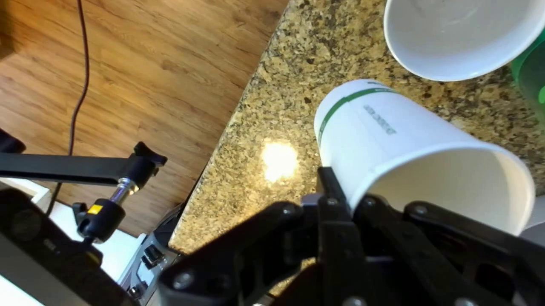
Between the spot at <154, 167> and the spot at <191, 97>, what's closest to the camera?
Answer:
The spot at <154, 167>
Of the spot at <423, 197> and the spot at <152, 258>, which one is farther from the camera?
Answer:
The spot at <152, 258>
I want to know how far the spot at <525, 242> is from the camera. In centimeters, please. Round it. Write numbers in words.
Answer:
Ten centimetres
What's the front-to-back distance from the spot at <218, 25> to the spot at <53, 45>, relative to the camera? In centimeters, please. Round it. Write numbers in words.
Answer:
Forty-three centimetres
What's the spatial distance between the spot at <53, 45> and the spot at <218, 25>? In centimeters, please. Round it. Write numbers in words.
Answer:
One hundred sixteen centimetres
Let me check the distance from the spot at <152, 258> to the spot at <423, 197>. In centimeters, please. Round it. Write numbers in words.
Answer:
One hundred nine centimetres
